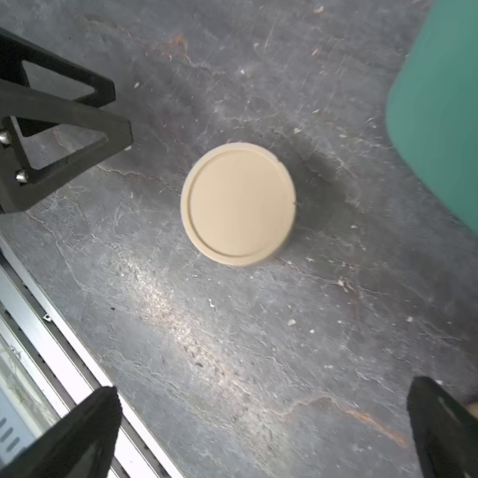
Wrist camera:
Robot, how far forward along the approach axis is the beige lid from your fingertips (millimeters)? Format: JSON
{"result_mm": 129}
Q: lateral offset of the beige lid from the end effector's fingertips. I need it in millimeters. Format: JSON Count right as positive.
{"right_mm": -14}
